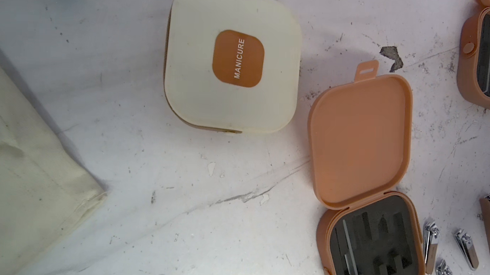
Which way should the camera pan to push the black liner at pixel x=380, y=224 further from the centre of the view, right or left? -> left
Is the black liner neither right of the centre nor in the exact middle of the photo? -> no
